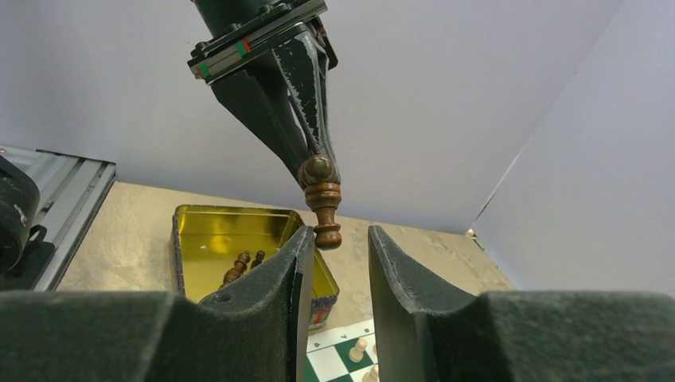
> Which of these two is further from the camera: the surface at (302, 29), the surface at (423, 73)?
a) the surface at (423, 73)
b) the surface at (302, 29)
a)
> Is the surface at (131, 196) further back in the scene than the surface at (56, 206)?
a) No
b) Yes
b)
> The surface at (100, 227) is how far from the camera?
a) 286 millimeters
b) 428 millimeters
b)
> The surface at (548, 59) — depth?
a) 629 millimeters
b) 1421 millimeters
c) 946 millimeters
a)
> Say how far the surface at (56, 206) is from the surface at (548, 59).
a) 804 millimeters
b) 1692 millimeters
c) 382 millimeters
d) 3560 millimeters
a)
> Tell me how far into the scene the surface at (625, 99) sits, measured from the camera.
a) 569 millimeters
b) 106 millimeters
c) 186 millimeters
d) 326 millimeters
a)
